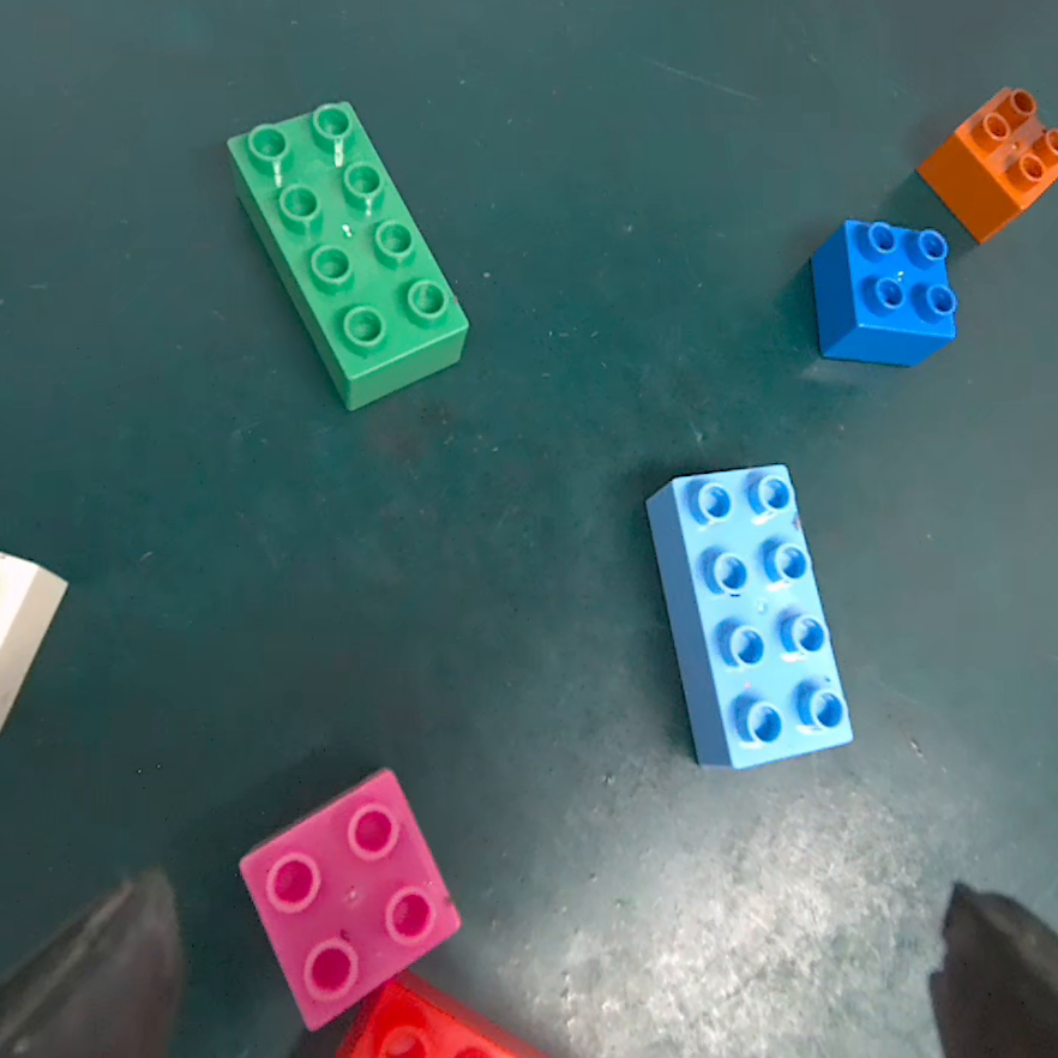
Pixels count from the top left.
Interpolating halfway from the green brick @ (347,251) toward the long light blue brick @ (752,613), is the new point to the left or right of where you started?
right

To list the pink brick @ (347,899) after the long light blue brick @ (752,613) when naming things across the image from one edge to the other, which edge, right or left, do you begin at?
right

